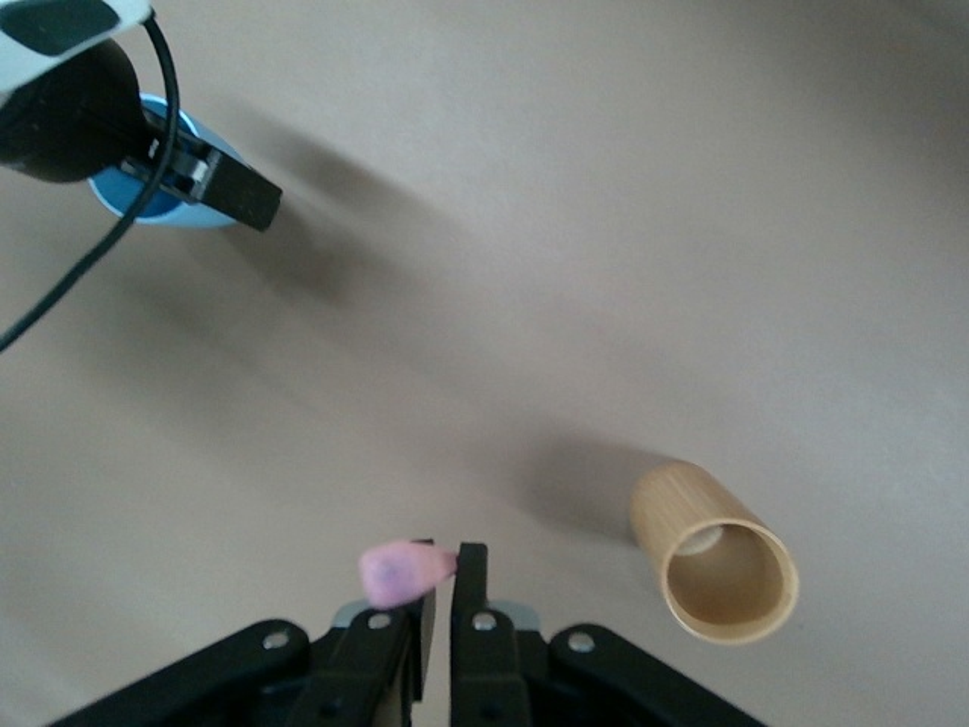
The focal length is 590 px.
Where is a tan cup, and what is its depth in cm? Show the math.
Position in the image: (719, 565)
Endpoints: (633, 484), (778, 629)
Apparent size = sqrt((778 - 633)^2 + (629 - 484)^2) = 205 px
Actual size ≈ 14.7 cm
Depth = focal length * actual size / apparent size = 590 * 14.7 / 205 = 42.3 cm
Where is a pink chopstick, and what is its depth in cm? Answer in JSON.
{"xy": [406, 571], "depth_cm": 13.3}
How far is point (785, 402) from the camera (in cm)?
46.3
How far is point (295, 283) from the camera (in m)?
0.477
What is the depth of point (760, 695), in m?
0.493
